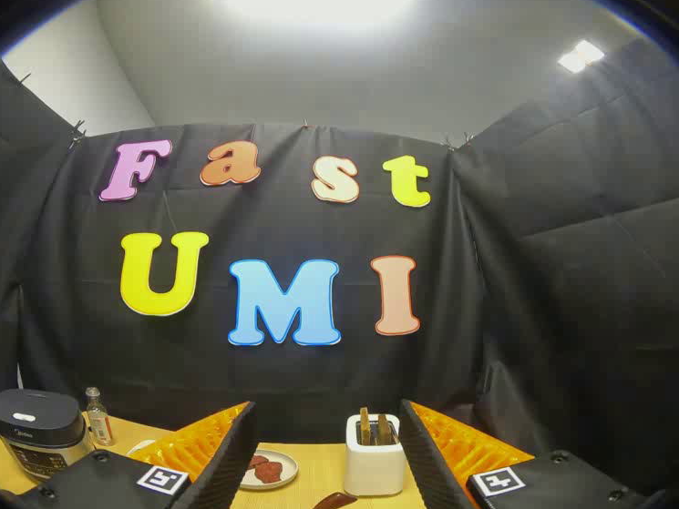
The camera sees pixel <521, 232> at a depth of 34 inches.
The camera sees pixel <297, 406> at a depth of 33 inches.
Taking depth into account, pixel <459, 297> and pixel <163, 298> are 42 inches apart.
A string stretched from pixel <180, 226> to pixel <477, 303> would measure 45 inches.
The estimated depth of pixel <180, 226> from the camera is 37 inches.
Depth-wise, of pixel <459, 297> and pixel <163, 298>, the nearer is pixel <163, 298>.
